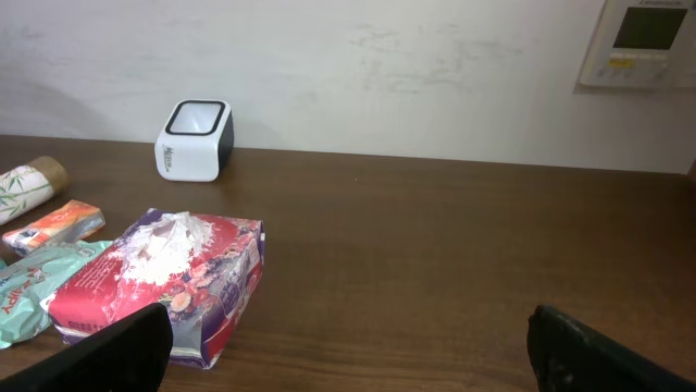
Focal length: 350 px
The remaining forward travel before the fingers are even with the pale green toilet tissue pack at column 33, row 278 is 16.0 cm.
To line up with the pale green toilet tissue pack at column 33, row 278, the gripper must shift left.
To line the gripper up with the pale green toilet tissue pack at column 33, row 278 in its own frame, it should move 25.8 cm to the left and 11.1 cm down.
